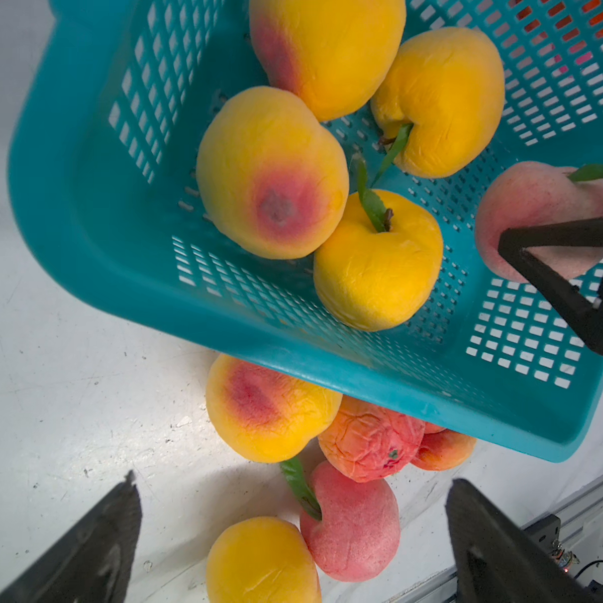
Measure how far the teal basket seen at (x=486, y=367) is from the gripper's fingertips. No need to be exact. -> around 10 inches
right of the claw: the green leaf seen at (x=298, y=482)? Return a boolean. -> true
Tell me the distance from the viewpoint to the green leaf seen at (x=298, y=482). No need to be exact. -> around 10 inches
if the hand moves 2 inches straight ahead, does it still fall short of the peach seen at (x=271, y=162)
Return a boolean. -> true
Gripper vs the peach seen at (x=271, y=162) in the camera picture: move up or move down to point straight at it? -> up
